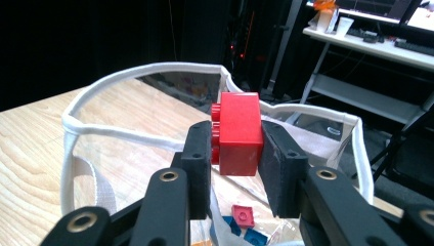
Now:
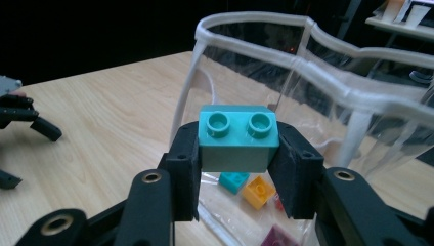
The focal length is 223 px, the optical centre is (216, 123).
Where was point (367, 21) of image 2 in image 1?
[304, 31]
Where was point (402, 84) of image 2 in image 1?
[319, 133]
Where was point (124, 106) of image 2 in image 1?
[30, 160]
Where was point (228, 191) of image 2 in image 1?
out of view
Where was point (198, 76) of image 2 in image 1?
[79, 164]
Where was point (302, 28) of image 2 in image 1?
[218, 75]
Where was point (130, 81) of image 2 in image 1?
[44, 123]
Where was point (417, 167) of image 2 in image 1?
hidden
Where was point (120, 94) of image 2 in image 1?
[27, 144]
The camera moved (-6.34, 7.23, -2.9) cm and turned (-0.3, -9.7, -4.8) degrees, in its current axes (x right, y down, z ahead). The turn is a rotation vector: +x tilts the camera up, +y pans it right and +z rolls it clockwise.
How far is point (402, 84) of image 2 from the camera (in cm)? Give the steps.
Same point in image 1: (319, 133)
Lens distortion: small
With the camera's turn undone = (319, 133) rotated by (0.3, 9.7, 4.8) degrees = (368, 144)
Parallax in y = 144 - 84 = 60 px
Pixels from centre = 144 - 123 = 21 px
Depth = (focal length * move down - pixels from centre * move ahead) / parallax = (223 * 7.23 - 21 * (-2.9)) / 60 = (1612.29 - (-60.9)) / 60 = 1673.19 / 60 = 27.9 cm
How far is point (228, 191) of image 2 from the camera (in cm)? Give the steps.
Same point in image 1: out of view, so can't triangulate
Estimated depth ≈ 31.5 cm
